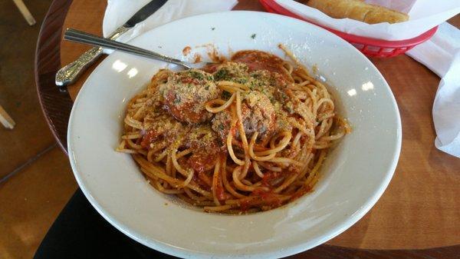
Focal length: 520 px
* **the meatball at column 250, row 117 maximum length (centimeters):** 5.3
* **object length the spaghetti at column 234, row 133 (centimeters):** 19.2
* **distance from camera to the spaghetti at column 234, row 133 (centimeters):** 42.8
